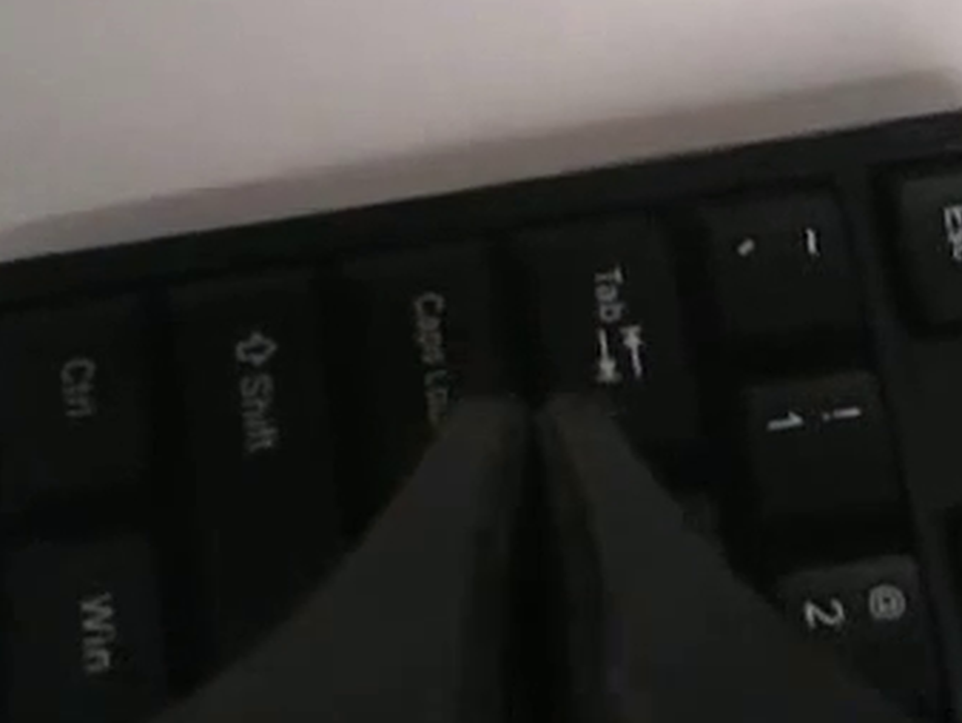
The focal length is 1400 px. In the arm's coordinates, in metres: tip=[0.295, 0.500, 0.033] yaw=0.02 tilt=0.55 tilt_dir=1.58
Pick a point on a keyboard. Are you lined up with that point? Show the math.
Keyboard: pixel (254, 399)
Spot straight below the gripper: (516, 537)
Error right in the image ≈ -0.029 m
Error up in the image ≈ 0.015 m
Image right, in the arm's axes = (cos(yaw), sin(yaw)) = (cos(0.02), sin(0.02)) = (1.000, 0.020)
Image up, in the arm's axes = (-sin(yaw), cos(yaw)) = (-0.020, 1.000)
Move = error right · image right + error up · image up = -0.029 · (1.000, 0.020) + 0.015 · (-0.020, 1.000) = (-0.029, 0.014) m
Goal = tip + move = (0.295, 0.500) + (-0.029, 0.014) = (0.266, 0.514) m
Length of the move = √((-0.029)² + 0.014²) = 0.032 m
Lined up (within 0.02 m)? 0.032 ≥ 0.02, so no
